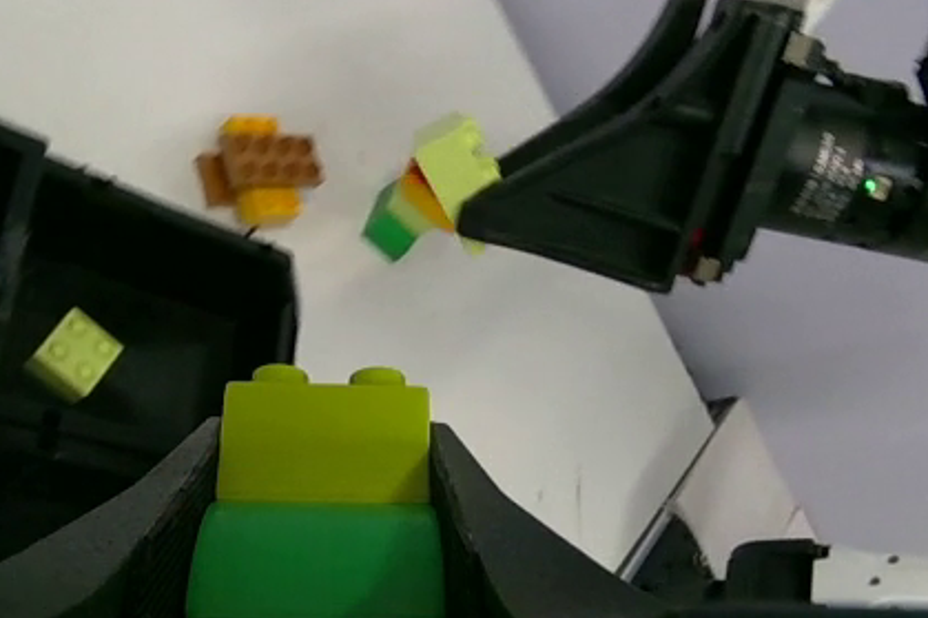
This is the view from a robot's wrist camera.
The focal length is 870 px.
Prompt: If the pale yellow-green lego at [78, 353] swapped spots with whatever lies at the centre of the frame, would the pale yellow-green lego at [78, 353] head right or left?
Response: Right.

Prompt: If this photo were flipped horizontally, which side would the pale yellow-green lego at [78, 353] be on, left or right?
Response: Right.

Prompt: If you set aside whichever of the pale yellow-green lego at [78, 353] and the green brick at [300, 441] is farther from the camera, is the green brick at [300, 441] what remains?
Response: Yes.

